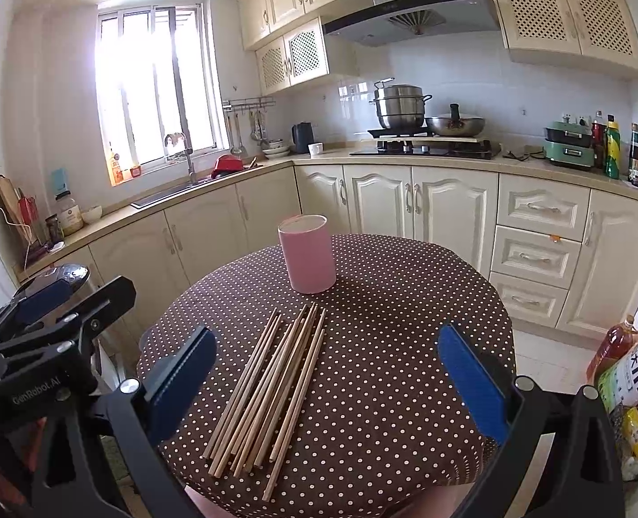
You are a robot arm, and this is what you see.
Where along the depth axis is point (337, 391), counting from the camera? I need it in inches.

10.7 inches

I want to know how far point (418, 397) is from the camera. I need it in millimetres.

243 millimetres

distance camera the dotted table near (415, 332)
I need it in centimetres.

33.0 centimetres

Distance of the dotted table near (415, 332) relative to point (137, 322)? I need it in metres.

1.381 metres

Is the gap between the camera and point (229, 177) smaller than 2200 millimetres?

Yes

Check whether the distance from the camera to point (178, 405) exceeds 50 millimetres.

Yes

